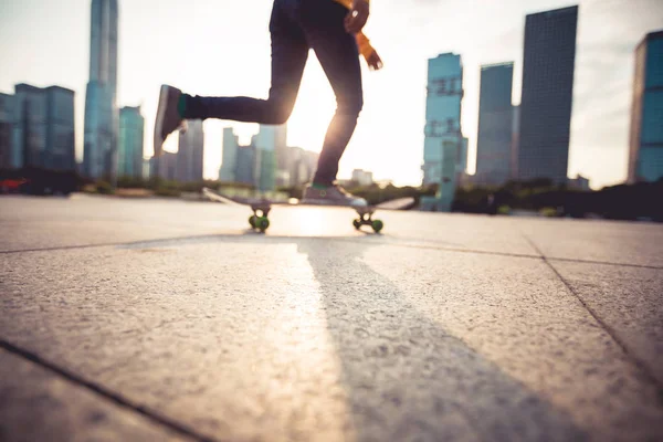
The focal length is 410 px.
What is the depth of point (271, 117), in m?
1.51
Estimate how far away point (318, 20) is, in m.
1.49
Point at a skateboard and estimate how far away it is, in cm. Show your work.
Pixel: (266, 206)
Edge pixels: (202, 192), (383, 223)
Size in the image = sqrt((383 - 202)^2 + (223 - 192)^2) = 184 px
Actual size ≈ 70.0 cm
Distance = focal length * actual size / size in the image = 410 * 70.0 / 184 = 156.0 cm
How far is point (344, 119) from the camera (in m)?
1.52
